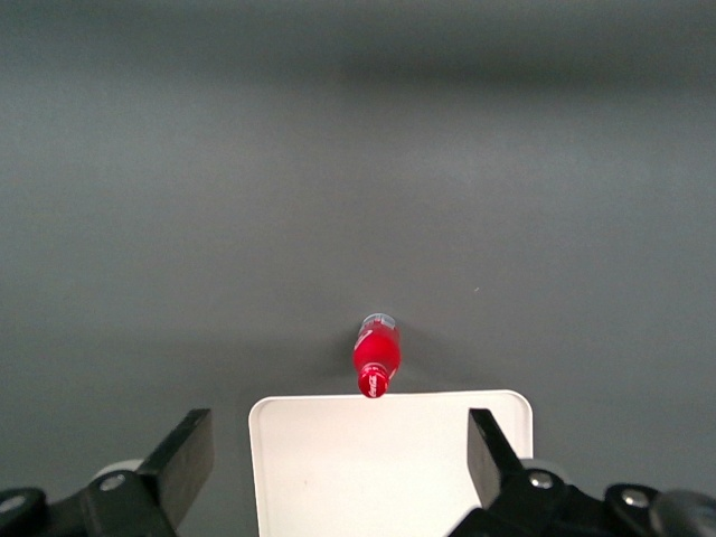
<question>Which way, and how far, should the hand shift sideways to be centered on the bottle near (376, 351)?</question>
<answer>Around 0.8 inches to the right.</answer>
<question>How much farther forward along the gripper's axis is the bottle near (376, 351) than the fingertips?</question>
<answer>I'd say 10.4 inches.</answer>
